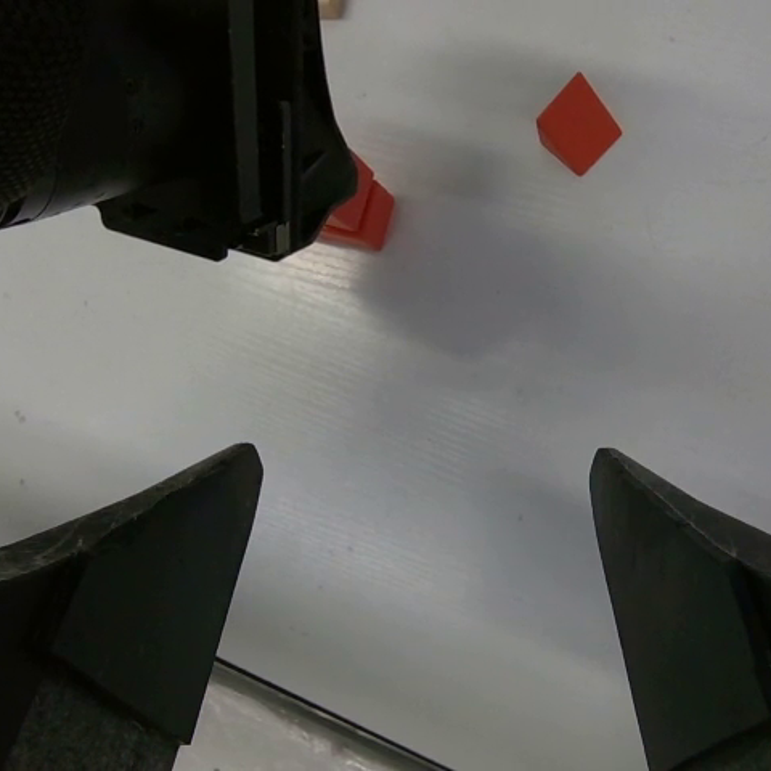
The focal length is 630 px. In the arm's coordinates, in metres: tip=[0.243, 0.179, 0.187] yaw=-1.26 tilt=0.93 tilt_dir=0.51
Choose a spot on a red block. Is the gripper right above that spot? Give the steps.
Red block: at (580, 129)
Going straight down, the gripper lands at: (523, 432)
Gap right in the image ≈ 0.029 m
Gap up in the image ≈ 0.144 m
Image right, in the arm's axes = (cos(yaw), sin(yaw)) = (cos(-1.26), sin(-1.26)) = (0.306, -0.952)
Image up, in the arm's axes = (-sin(yaw), cos(yaw)) = (0.952, 0.306)
Move = gap right × image right + gap up × image up = 0.029 × (0.306, -0.952) + 0.144 × (0.952, 0.306) = (0.146, 0.016) m
Target = tip + move = (0.243, 0.179) + (0.146, 0.016) = (0.389, 0.195) m
Distance to move = √(0.146² + 0.016²) = 0.147 m
Lined up (within 0.02 m)? 0.147 ≥ 0.02, so no
